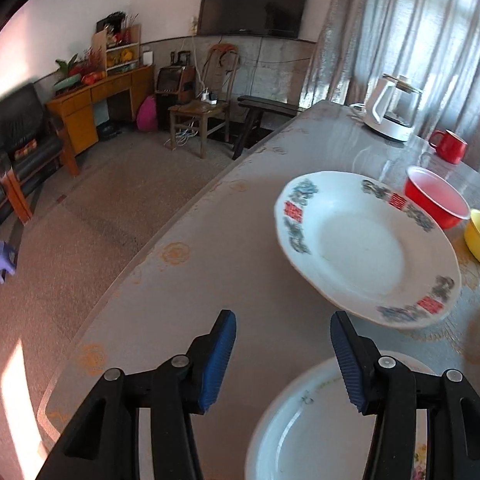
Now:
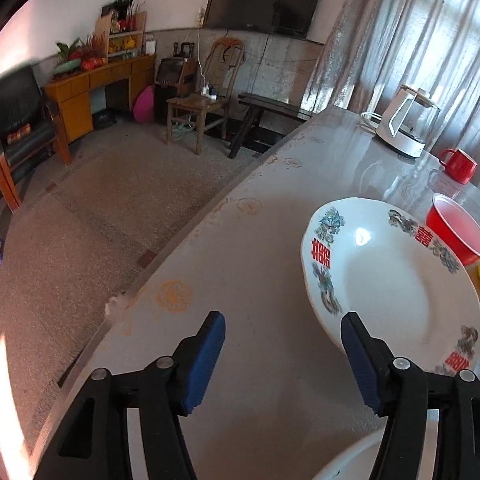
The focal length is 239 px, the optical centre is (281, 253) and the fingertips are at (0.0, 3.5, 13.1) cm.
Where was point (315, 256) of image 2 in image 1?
[287, 213]
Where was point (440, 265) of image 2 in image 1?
[415, 225]
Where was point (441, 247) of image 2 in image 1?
[415, 210]
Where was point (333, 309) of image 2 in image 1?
[301, 250]
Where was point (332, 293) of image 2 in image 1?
[302, 240]
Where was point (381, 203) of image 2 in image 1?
[355, 175]
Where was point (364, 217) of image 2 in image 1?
[337, 186]
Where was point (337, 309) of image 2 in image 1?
[305, 251]
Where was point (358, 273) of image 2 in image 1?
[333, 232]
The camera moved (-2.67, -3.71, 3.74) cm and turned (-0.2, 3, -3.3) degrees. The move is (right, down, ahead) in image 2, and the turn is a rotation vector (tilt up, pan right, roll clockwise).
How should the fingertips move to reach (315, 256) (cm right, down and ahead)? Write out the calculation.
Match in image 1: (287, 213)
Lens distortion: small
Without the rotation = (287, 213) rotated by (0.2, -3, 3.3) degrees = (277, 212)
Shift in y = 212 - 256 = -44 px
Pixels from centre = 212 - 253 = -41 px
Depth = (focal length * move down - pixels from centre * move ahead) / shift = (239 * (-3.71) - (-41) * 3.74) / (-44) = (-886.69 - (-153.34)) / (-44) = -733.35 / (-44) = 16.7 cm
Right of the camera = (x - centre x) * depth / focal length = (315 - 281) * 16.7 / 239 = 2.4 cm
Down from the camera = (y - centre y) * depth / focal length = (256 - 253) * 16.7 / 239 = 0.2 cm
From the fingertips = (right, down, depth) - fingertips = (2.4, 0.2, 16.7) - (0.0, 3.5, 13.1) = (2.4, -3.3, 3.6) cm
Between the fingers? no
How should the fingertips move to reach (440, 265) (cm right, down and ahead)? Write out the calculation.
Match in image 1: (415, 225)
Lens distortion: too large to triangulate
Depth by eye: about 21.2 cm
Right of the camera: about 16.9 cm
Down from the camera: about 1.3 cm
From the fingertips = (right, down, depth) - fingertips = (16.9, 1.3, 21.2) - (0.0, 3.5, 13.1) = (16.9, -2.2, 8.1) cm
Between the fingers? no
